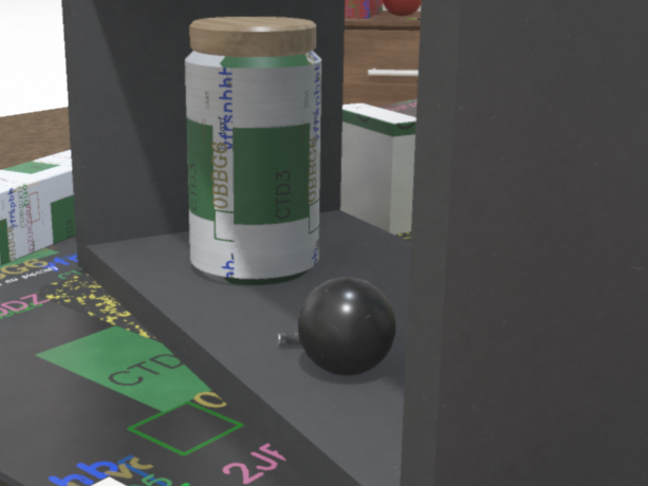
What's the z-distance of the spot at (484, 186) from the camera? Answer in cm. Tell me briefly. Estimated at 29.2 centimetres.
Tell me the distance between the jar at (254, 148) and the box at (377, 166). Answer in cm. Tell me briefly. Close to 19.8 centimetres.
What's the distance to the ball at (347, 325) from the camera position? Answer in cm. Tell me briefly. 41.9 centimetres from the camera.
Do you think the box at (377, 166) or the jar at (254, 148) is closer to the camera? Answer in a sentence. It's the jar.
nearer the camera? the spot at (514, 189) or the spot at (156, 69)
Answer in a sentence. The spot at (514, 189) is closer to the camera.
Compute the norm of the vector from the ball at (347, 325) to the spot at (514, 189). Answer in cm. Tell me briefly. Best guess: 13.9 centimetres.
